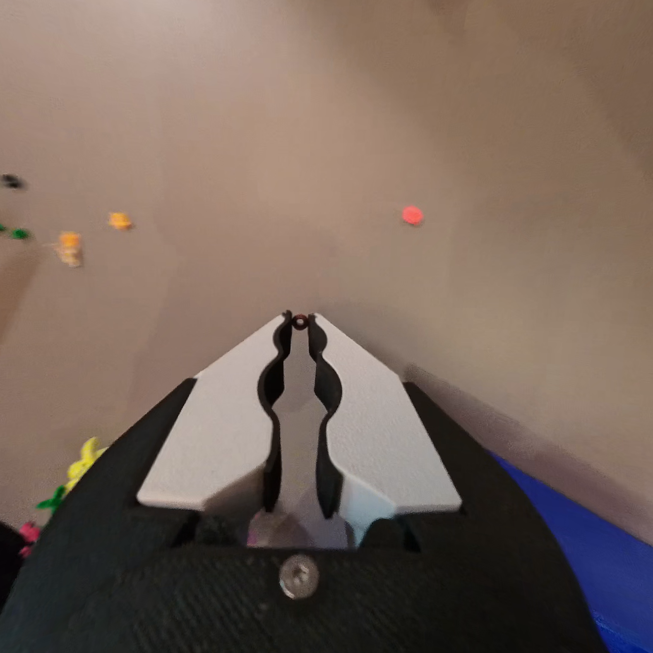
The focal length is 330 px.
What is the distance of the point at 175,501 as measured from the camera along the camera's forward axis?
0.060 metres

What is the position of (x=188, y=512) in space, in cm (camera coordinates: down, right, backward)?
(3.5, -2.6, -5.9)

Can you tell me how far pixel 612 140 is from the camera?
0.525 feet

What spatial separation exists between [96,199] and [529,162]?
0.229m

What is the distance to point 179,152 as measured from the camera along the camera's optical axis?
0.179m

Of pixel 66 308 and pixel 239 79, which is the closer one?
pixel 239 79

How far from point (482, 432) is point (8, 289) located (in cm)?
32.7

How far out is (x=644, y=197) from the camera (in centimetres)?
16.5

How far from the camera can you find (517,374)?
196 mm

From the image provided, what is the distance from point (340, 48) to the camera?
15.9 cm

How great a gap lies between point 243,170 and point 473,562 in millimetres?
186

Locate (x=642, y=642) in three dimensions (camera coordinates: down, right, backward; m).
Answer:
(0.103, 0.102, -0.111)

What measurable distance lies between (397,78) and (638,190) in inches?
4.67

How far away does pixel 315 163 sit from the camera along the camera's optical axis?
174mm

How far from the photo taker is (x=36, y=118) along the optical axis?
0.180 meters

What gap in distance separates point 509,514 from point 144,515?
68 mm

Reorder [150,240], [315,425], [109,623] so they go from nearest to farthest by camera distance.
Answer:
[109,623], [150,240], [315,425]

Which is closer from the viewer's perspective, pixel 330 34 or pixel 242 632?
pixel 242 632

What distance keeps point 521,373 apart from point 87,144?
274 mm

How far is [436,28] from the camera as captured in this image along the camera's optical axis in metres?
0.154

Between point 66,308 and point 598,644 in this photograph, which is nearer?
point 598,644

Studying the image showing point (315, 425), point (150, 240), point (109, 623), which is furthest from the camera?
point (315, 425)

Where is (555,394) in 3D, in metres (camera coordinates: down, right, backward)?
(0.039, 0.127, -0.196)
